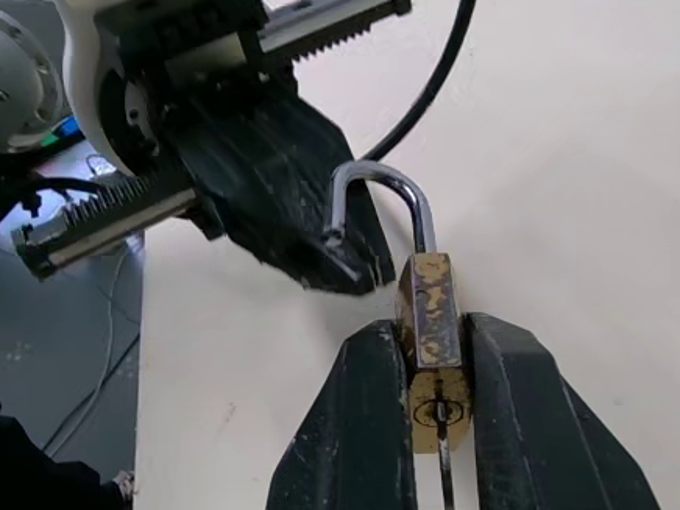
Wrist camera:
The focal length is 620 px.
> If I'm looking through this camera, how far away is the point at (x=86, y=212) (m)?
approx. 0.158 m
> Tell me the distance from the viewpoint to the point at (x=226, y=162). Report lengths in m.
approx. 0.137 m
> Calculate the distance from the point at (x=86, y=212) to the point at (x=251, y=230). Report lengths in m.
approx. 0.054 m
> Say how far the point at (x=144, y=194) is from the point at (x=496, y=361). Report lengths in m.
approx. 0.110 m
> In this picture, how far from the camera is the point at (x=328, y=145) (m)?
approx. 0.136 m
> Please tell me the depth of the point at (x=144, y=194) as seen from the camera. Report lengths in m.
approx. 0.159 m
